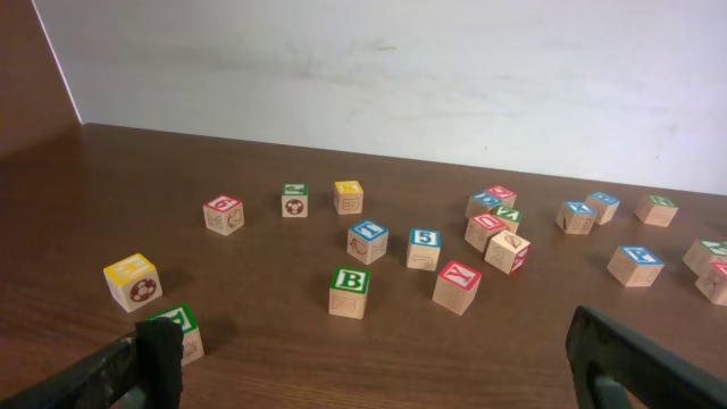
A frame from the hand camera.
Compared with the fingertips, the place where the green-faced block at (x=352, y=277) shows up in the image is higher.
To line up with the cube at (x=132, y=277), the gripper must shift left.
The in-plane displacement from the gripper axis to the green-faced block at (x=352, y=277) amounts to 0.9 cm to the left and 12.5 cm down.
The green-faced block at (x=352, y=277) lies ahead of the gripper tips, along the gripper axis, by 18.9 cm.
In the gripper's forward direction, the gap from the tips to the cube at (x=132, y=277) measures 17.0 cm.
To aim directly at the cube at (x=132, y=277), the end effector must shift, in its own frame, down.
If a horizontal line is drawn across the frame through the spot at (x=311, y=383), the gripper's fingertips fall above it.
